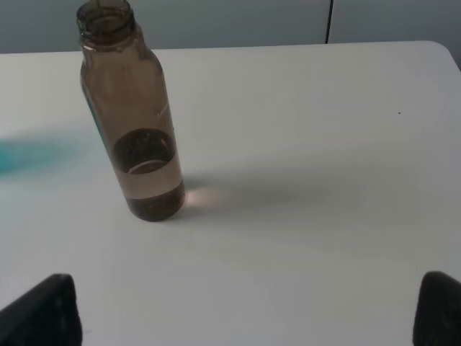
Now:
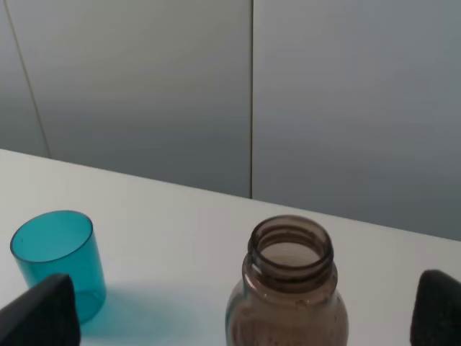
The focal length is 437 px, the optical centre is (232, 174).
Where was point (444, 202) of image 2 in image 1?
[258, 20]
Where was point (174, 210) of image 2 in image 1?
[33, 73]
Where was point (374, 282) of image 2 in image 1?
[207, 85]
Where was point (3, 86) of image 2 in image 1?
out of view
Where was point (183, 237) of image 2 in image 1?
[47, 91]
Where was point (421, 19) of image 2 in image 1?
out of view
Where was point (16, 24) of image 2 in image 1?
out of view
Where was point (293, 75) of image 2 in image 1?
out of view
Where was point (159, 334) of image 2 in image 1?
[49, 158]
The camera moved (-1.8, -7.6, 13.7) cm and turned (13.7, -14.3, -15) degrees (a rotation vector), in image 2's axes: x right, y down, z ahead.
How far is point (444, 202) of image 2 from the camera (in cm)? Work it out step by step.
In image 1: (258, 20)
Lens distortion: small
With the camera's turn undone = (258, 20) rotated by (-13.7, 14.3, 15) degrees = (393, 151)
Parallax in x = 393 - 444 = -51 px
Pixels from centre = 393 - 232 = 161 px
Depth = (focal length · move right - pixels from centre · move ahead) / parallax = (437 · (-1.8) - 161 · 13.7) / (-51) = (-786.6 - 2205.7) / (-51) = -2992.3 / (-51) = 58.7 cm
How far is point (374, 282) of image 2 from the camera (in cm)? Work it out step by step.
In image 1: (207, 85)
Lens distortion: small
With the camera's turn undone = (207, 85) rotated by (-13.7, 14.3, 15) degrees = (326, 200)
Parallax in y = 200 - 282 = -82 px
Pixels from centre = 200 - 174 = 26 px
Depth = (focal length · move down - pixels from centre · move ahead) / parallax = (437 · (-7.6) - 26 · 13.7) / (-82) = (-3321.2 - 356.2) / (-82) = -3677.4 / (-82) = 44.8 cm
